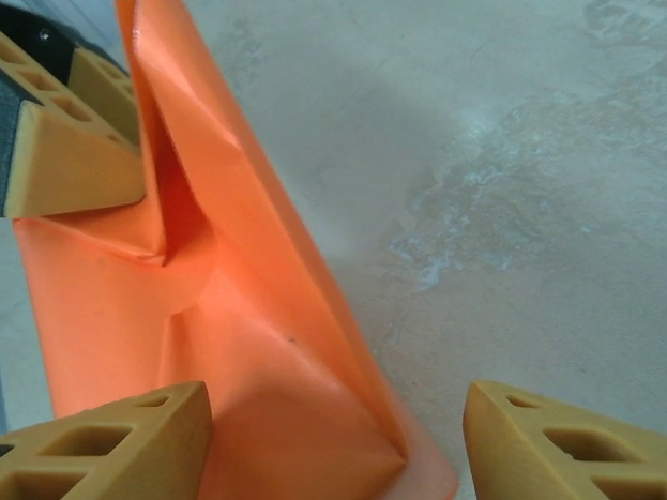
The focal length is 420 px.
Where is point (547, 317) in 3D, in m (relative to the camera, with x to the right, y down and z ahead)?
(0.113, 0.036, 0.221)

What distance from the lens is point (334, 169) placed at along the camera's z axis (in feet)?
1.051

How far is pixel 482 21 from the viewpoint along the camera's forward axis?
34.0 cm

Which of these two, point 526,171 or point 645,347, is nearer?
point 645,347

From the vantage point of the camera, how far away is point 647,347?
0.200 metres

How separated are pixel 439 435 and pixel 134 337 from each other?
161 millimetres

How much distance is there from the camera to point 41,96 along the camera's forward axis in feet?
0.392

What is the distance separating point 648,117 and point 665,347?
143mm

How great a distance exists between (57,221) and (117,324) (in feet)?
0.148

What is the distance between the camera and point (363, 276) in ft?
0.884

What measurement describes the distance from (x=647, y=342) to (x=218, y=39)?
480 millimetres

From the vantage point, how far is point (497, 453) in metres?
0.078

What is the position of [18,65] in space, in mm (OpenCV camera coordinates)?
(-93, -54, 124)

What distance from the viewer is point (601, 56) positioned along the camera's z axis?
0.285 m

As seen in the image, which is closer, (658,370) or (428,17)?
(658,370)

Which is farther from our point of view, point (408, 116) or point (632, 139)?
point (408, 116)

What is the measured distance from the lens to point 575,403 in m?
0.199
